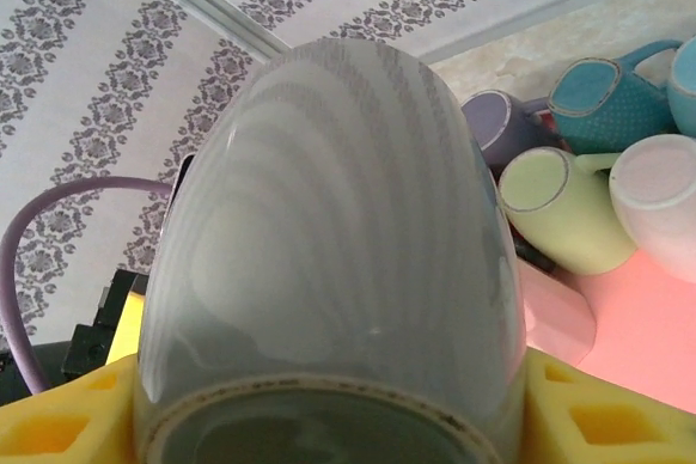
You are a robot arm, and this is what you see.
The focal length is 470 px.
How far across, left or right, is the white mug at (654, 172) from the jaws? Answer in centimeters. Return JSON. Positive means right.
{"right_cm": 22}
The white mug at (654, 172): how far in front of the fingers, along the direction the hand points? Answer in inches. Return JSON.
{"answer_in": 8}
